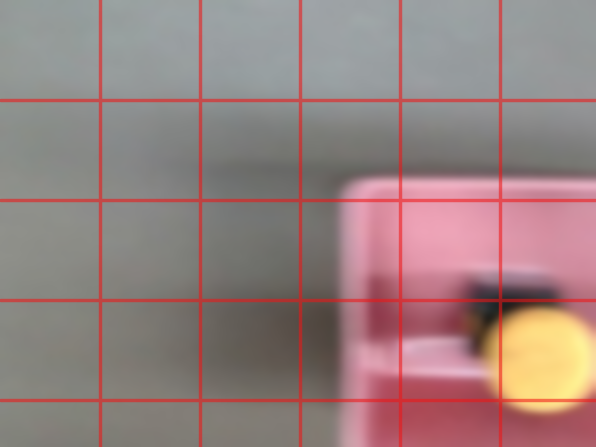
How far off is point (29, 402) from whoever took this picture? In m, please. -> 0.427
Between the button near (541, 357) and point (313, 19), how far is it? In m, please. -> 0.171
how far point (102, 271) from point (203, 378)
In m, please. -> 0.068
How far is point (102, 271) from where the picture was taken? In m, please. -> 0.414
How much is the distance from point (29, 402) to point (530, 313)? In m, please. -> 0.237
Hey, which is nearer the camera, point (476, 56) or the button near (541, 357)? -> button near (541, 357)
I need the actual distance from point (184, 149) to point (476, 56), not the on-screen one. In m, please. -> 0.135
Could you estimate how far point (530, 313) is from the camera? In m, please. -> 0.338
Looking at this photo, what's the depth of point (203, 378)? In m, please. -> 0.421
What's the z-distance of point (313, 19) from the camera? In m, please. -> 0.390
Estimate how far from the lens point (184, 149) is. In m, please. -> 0.403
